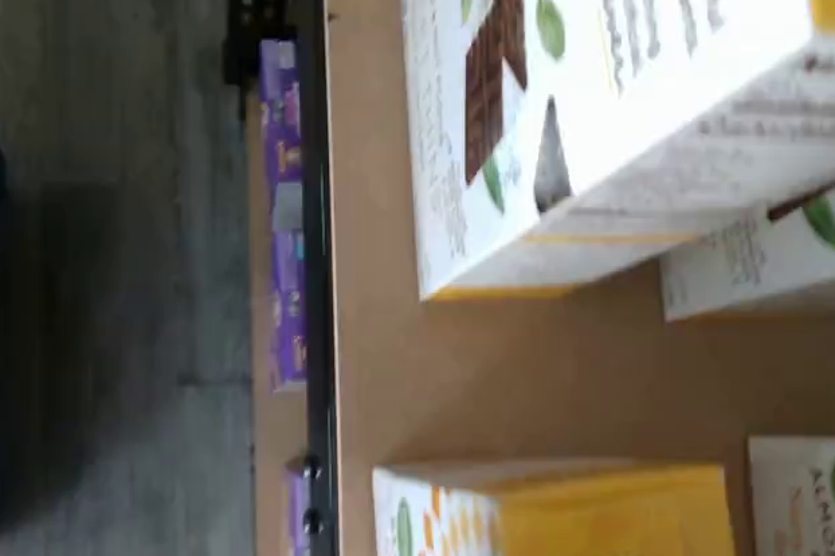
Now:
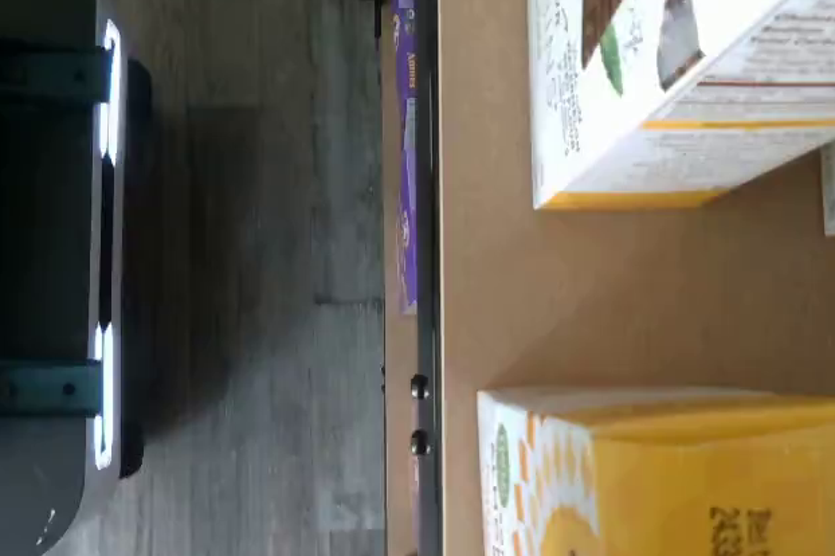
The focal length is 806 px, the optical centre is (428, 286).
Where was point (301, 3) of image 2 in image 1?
[163, 84]
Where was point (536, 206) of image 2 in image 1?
[423, 296]
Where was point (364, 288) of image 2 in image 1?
[231, 366]
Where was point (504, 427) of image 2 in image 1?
[406, 501]
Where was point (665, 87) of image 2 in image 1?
[540, 212]
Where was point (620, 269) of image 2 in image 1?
[498, 352]
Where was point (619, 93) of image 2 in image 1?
[501, 211]
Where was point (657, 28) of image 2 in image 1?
[533, 166]
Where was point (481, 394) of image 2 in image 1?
[376, 471]
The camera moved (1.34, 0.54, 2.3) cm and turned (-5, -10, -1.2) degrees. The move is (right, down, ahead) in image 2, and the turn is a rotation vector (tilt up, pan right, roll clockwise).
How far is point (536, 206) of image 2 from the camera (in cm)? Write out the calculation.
Match in image 1: (423, 296)
Lens distortion: small
With the camera's turn undone = (423, 296) rotated by (5, 10, 1.2) degrees = (566, 226)
Disparity in x = 566 - 536 = 30 px
Pixels from centre = 566 - 428 = 138 px
Depth = (focal length × move right - pixels from centre × move ahead) / disparity = (806 × 1.34 - 138 × 2.3) / 30 = (1080.04 - 317.4) / 30 = 762.64 / 30 = 25.4 cm
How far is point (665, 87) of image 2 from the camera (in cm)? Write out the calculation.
Match in image 1: (540, 212)
Lens distortion: small
With the camera's turn undone = (540, 212) rotated by (5, 10, 1.2) degrees = (693, 140)
Disparity in y = 140 - 87 = 53 px
Pixels from centre = 140 - 286 = -146 px
Depth = (focal length × move down - pixels from centre × move ahead) / disparity = (806 × 0.54 - (-146) × 2.3) / 53 = (435.24 - (-335.8)) / 53 = 771.04 / 53 = 14.5 cm
